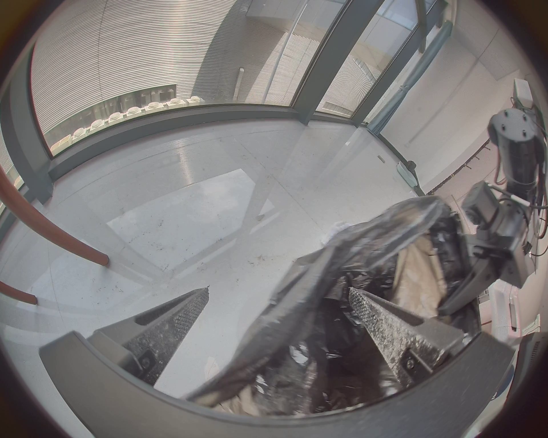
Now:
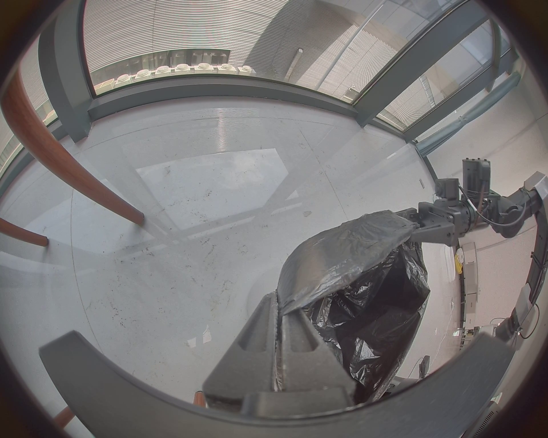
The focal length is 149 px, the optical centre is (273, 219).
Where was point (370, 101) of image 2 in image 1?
[306, 97]
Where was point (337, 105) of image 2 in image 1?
[278, 110]
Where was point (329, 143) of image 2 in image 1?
[273, 147]
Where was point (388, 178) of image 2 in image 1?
[343, 163]
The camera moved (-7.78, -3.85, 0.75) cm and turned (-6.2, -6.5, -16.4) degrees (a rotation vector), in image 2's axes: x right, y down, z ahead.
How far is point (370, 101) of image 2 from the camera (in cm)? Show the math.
Same point in image 1: (306, 97)
Lens distortion: too large to triangulate
Estimated depth: about 72.2 cm
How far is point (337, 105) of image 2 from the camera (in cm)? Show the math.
Same point in image 1: (278, 110)
Lens distortion: too large to triangulate
Estimated depth: about 69.2 cm
